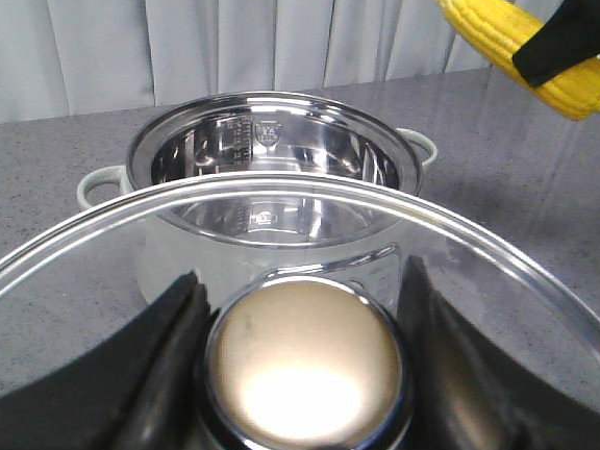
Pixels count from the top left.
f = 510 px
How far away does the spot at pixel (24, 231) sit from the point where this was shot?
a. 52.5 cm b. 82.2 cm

a. 52.5 cm

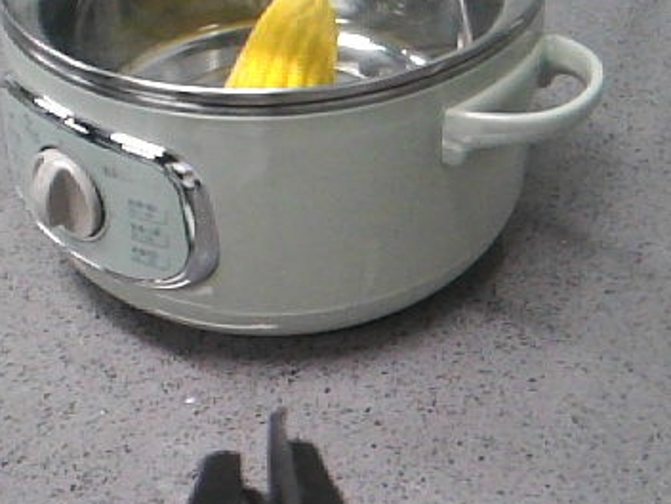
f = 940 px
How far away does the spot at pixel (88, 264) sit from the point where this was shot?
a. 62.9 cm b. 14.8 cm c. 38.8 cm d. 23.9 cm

c. 38.8 cm

